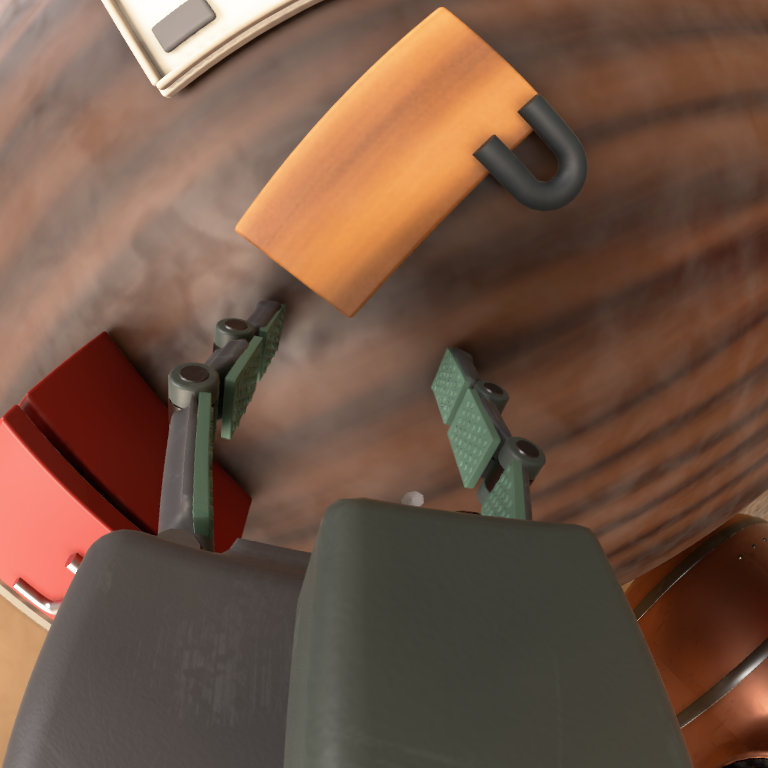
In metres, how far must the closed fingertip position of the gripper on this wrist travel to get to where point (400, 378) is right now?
0.032

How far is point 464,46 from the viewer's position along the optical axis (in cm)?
10.1

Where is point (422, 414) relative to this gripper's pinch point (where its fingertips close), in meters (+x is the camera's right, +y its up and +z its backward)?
(0.031, -0.025, -0.037)

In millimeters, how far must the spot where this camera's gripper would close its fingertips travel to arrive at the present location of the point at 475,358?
61

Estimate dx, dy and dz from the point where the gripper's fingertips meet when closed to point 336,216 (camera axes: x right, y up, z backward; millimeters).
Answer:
(-8, 53, 39)

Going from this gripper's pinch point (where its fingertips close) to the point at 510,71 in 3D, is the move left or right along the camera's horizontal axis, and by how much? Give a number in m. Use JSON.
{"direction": "right", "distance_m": 0.057}

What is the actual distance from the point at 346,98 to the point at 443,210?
0.182 feet

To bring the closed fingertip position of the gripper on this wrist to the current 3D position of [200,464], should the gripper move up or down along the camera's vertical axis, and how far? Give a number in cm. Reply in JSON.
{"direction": "down", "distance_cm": 2.7}

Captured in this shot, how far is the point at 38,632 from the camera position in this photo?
6.322 ft

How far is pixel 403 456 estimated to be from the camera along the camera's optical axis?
0.223 meters

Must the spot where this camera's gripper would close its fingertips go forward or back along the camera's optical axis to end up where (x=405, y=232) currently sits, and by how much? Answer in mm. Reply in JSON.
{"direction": "back", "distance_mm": 35}

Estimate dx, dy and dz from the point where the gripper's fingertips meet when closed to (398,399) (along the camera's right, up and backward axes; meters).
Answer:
(0.017, -0.017, -0.032)

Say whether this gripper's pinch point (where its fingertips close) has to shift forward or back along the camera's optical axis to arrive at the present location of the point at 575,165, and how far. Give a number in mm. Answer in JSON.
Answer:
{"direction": "back", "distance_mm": 55}

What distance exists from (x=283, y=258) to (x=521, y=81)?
0.116m

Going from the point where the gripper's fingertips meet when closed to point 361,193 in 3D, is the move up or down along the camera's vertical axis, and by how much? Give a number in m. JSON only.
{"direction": "up", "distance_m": 0.061}

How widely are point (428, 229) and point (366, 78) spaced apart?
63mm

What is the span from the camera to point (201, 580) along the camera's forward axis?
4.0 centimetres

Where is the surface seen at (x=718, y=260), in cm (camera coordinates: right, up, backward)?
(20.5, 7.6, -16.6)

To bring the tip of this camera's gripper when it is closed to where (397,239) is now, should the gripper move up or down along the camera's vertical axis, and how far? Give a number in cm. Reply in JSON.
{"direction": "up", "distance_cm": 4.6}

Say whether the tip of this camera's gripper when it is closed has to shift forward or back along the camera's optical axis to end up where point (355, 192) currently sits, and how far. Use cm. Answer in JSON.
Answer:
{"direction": "back", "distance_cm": 4.3}
